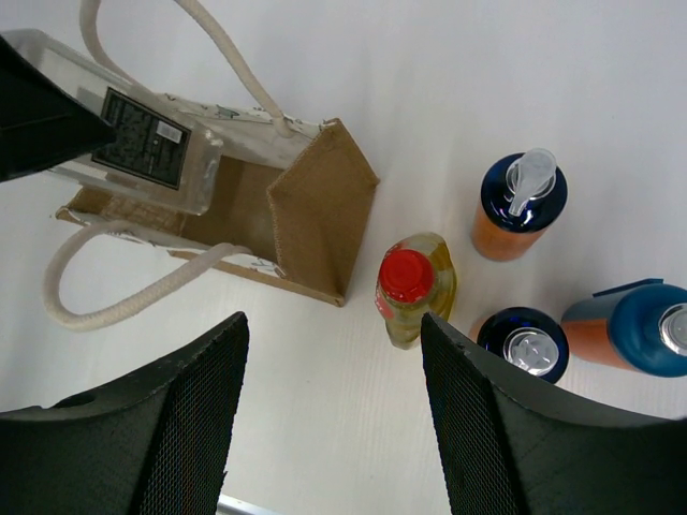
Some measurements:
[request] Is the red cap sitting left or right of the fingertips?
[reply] right
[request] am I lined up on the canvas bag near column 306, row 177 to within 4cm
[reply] no
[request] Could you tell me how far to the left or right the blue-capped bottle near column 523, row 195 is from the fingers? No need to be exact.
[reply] 11cm right
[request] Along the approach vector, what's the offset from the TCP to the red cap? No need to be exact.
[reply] 6cm
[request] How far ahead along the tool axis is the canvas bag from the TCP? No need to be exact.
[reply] 18cm
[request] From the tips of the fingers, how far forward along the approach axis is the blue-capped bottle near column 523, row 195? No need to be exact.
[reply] 10cm
